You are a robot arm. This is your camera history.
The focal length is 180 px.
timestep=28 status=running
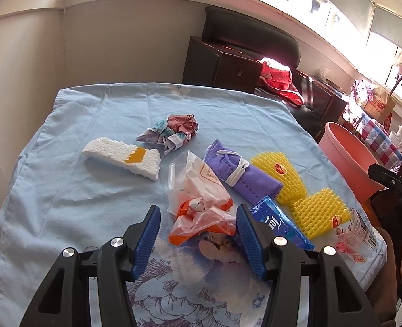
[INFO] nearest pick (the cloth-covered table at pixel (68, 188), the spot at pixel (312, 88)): the cloth-covered table at pixel (68, 188)
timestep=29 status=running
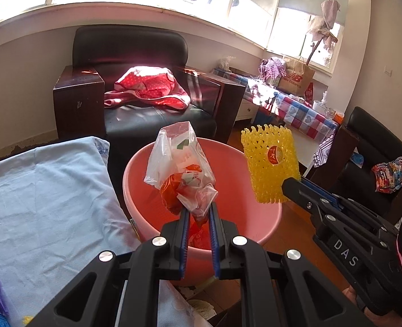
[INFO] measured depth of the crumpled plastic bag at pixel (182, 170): 120 millimeters
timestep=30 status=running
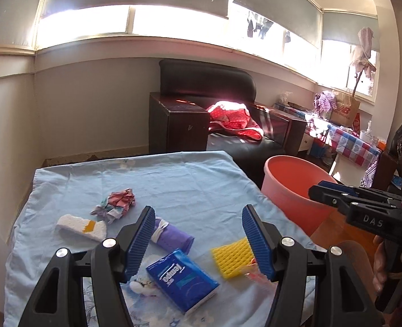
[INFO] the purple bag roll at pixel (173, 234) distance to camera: 227 millimeters
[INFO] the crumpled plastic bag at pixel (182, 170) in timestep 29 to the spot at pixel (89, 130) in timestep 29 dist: 553 millimeters
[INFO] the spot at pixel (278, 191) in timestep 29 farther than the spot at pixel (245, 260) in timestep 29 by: 94 millimeters
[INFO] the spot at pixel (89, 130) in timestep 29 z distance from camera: 511 millimeters
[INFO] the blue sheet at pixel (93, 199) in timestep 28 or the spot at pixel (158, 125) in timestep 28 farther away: the spot at pixel (158, 125) in timestep 28
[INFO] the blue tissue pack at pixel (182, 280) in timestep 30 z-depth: 163 millimeters
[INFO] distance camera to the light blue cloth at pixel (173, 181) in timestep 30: 379 millimeters
